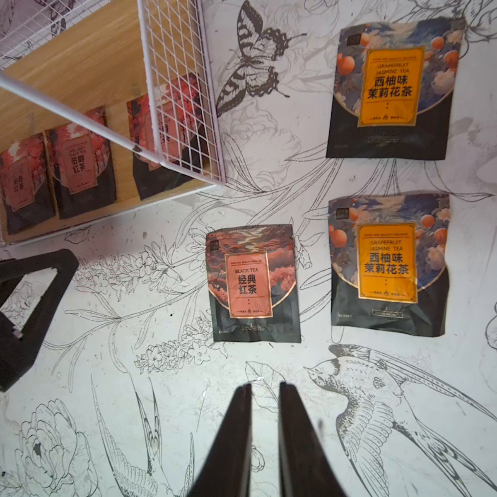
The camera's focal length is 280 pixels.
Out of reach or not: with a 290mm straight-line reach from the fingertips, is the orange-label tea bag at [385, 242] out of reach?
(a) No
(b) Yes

a

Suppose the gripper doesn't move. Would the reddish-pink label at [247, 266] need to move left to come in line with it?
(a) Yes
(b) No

b

